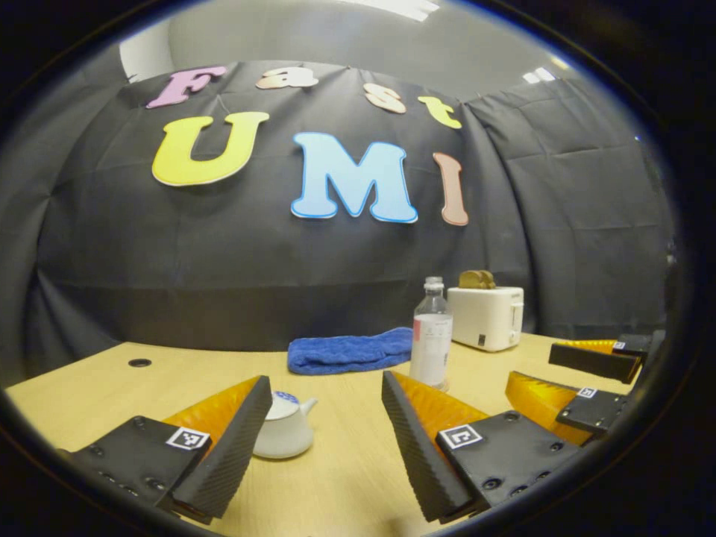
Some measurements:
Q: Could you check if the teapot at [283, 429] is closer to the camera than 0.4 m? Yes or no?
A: Yes.
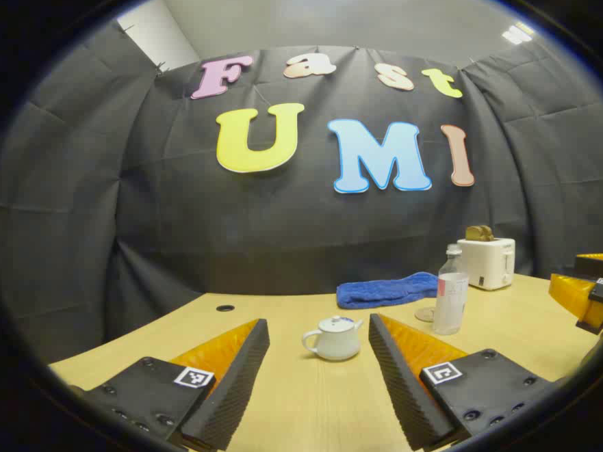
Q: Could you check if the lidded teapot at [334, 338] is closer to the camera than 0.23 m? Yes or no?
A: No.
